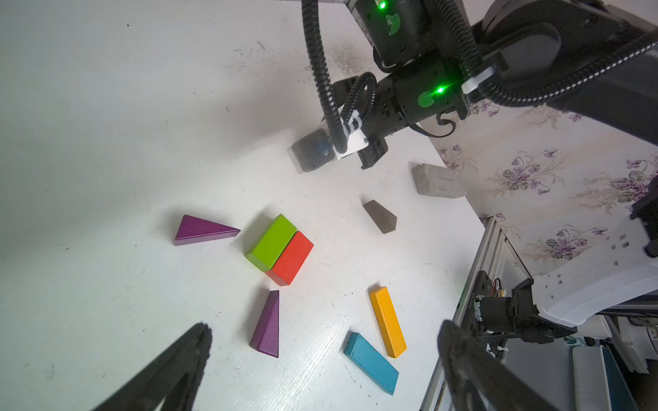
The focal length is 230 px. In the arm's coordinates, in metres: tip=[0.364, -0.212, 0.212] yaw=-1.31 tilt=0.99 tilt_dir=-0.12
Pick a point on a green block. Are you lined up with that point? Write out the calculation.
Green block: at (266, 251)
Spot straight below the gripper: (233, 320)
Error right in the image ≈ 0.020 m
Error up in the image ≈ 0.069 m
Image right, in the arm's axes = (cos(yaw), sin(yaw)) = (cos(-1.31), sin(-1.31)) = (0.258, -0.966)
Image up, in the arm's axes = (-sin(yaw), cos(yaw)) = (0.966, 0.258)
Move = error right · image right + error up · image up = 0.020 · (0.258, -0.966) + 0.069 · (0.966, 0.258) = (0.072, -0.002) m
New position = tip + move = (0.364, -0.212) + (0.072, -0.002) = (0.436, -0.214) m
Length of the move = √(0.072² + (-0.002)²) = 0.072 m
Lined up (within 0.02 m)? 0.072 ≥ 0.02, so no
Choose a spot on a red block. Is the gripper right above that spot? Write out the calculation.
Red block: at (289, 263)
Spot straight below the gripper: (233, 320)
Error right in the image ≈ 0.050 m
Error up in the image ≈ 0.059 m
Image right, in the arm's axes = (cos(yaw), sin(yaw)) = (cos(-1.31), sin(-1.31)) = (0.258, -0.966)
Image up, in the arm's axes = (-sin(yaw), cos(yaw)) = (0.966, 0.258)
Move = error right · image right + error up · image up = 0.050 · (0.258, -0.966) + 0.059 · (0.966, 0.258) = (0.070, -0.033) m
New position = tip + move = (0.364, -0.212) + (0.070, -0.033) = (0.434, -0.245) m
Length of the move = √(0.070² + (-0.033)²) = 0.077 m
Lined up (within 0.02 m)? 0.077 ≥ 0.02, so no
